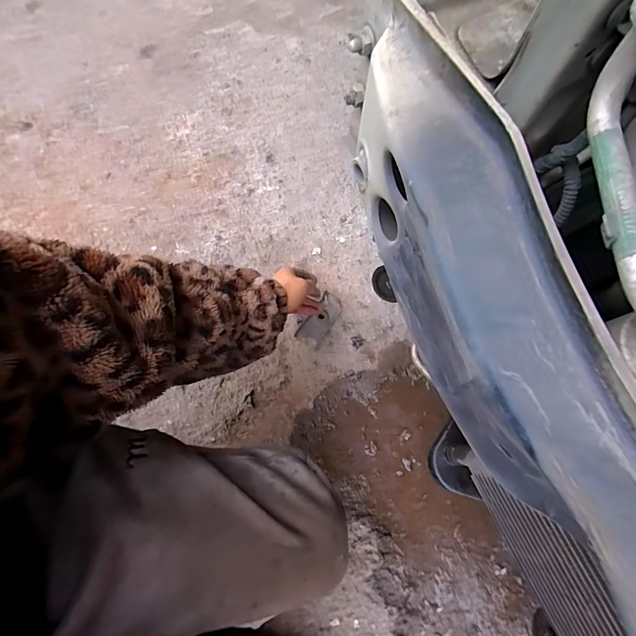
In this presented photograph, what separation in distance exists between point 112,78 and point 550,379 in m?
1.15

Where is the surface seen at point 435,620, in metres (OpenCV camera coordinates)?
(0.179, 0.463, 0.591)

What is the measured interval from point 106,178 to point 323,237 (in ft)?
1.62

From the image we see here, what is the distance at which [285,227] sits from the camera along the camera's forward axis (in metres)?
0.79

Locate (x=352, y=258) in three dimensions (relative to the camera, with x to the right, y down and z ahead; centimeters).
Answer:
(6.8, -11.8, 76.8)

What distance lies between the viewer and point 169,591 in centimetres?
33.3

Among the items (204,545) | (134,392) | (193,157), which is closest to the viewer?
(134,392)

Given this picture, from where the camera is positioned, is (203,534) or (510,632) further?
(510,632)

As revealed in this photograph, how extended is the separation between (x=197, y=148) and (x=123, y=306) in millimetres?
673

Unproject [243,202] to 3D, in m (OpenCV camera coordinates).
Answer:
(-0.156, -0.243, 0.815)

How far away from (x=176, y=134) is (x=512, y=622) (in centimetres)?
111.1

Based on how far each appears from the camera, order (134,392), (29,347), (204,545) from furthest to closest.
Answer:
(204,545) > (134,392) > (29,347)

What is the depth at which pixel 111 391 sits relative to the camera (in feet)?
0.91

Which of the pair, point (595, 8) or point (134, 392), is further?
point (134, 392)

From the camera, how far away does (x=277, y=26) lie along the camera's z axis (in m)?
0.96

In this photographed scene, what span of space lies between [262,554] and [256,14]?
1.17m

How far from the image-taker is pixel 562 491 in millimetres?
150

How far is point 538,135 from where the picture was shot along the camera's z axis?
250mm

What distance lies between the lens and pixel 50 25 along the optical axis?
994mm

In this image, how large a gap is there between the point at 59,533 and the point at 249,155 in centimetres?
75.6

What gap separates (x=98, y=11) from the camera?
1015mm

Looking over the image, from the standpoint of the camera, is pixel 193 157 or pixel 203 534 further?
pixel 193 157

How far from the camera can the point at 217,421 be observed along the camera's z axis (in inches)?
26.32
